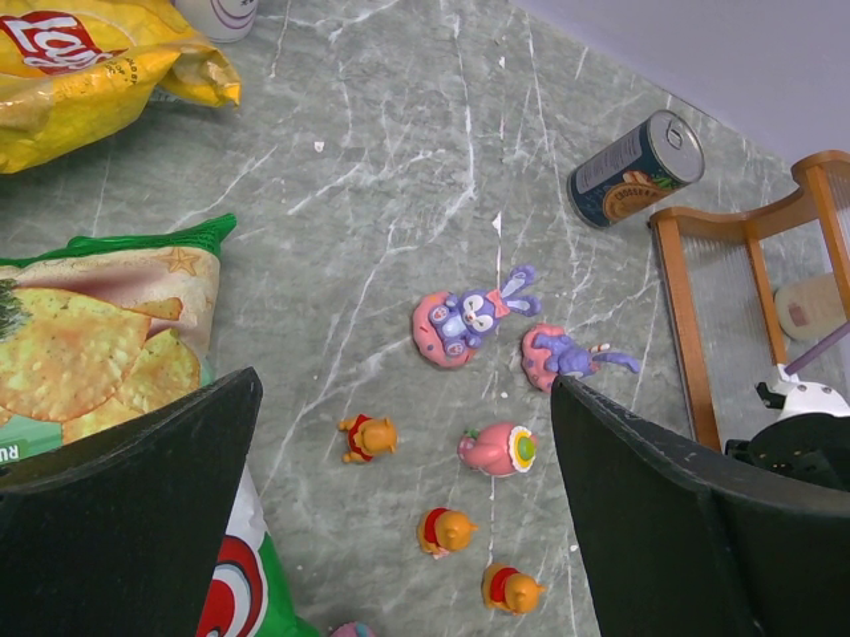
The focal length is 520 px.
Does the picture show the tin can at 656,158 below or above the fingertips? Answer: above
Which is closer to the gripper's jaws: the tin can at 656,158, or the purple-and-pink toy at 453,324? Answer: purple-and-pink toy
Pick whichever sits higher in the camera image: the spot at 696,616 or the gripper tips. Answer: the gripper tips
